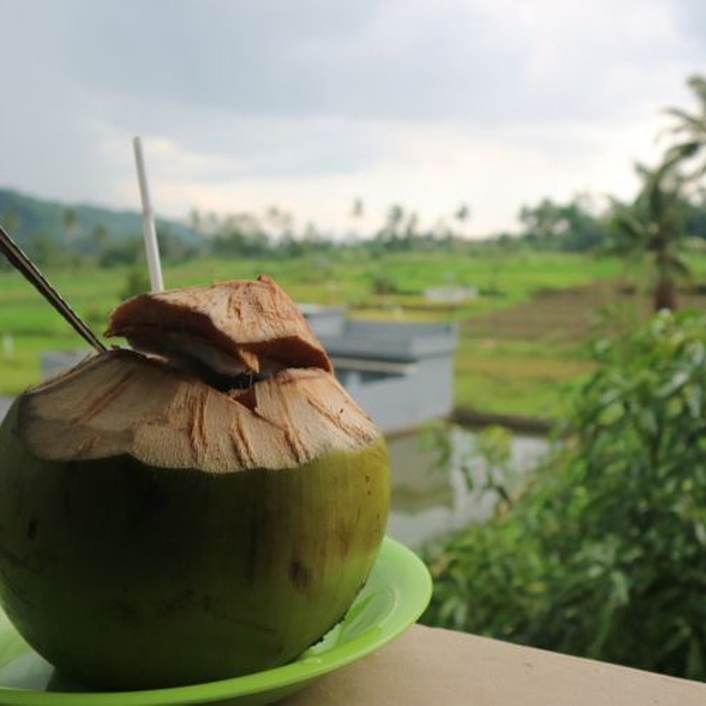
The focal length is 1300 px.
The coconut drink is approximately 17.1cm in width.
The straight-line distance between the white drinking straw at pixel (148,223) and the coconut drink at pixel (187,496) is 15.8cm.
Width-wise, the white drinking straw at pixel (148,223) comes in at 0.5cm.
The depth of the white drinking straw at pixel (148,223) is 61.9cm.
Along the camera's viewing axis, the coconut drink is 52.3cm out.
